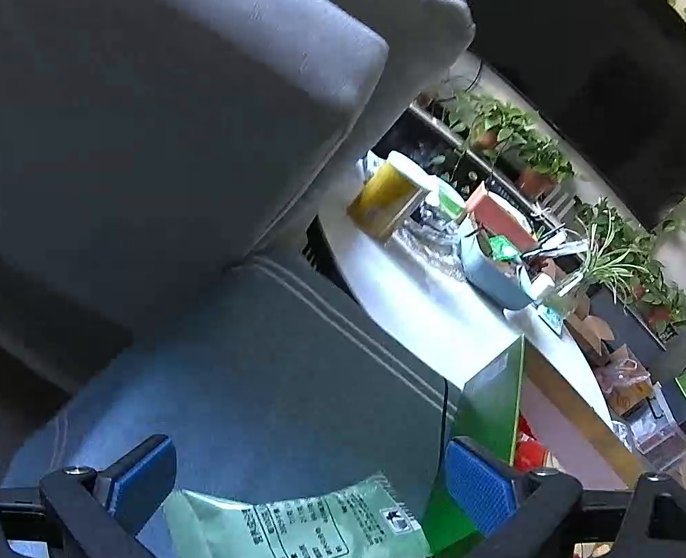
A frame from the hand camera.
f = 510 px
**3000 millimeters: is the spot at pixel (x=659, y=411) farther than that from the camera? Return a boolean.**
false

**i need the depth for the spot at pixel (x=634, y=67)
Measure in mm. Roughly is fine.**
~1842 millimeters

**Along the viewing direction, how far away is the spot at pixel (x=404, y=422), in mm? Roughly is fine.**
~304 millimeters

**From where this photo was taken, how far away is the spot at pixel (x=601, y=194), in mm? Roughly is fine.**
~2170 millimeters

**How far is the spot at pixel (x=634, y=67) located from the spot at pixel (x=22, y=33), in mm? Roughly is fine.**
~2331 millimeters

**At what distance from the camera does the spot at pixel (x=304, y=539) appear, in mm? Roughly is fine.**
~151 millimeters

**Let me know the depth of the spot at pixel (x=22, y=33). Measure in mm. Roughly is fine.**
~201 millimeters

**Taking depth into account, what's the distance between the spot at pixel (x=659, y=411) and the spot at pixel (x=418, y=327), in mm? Roughly is fine.**
~2187 millimeters

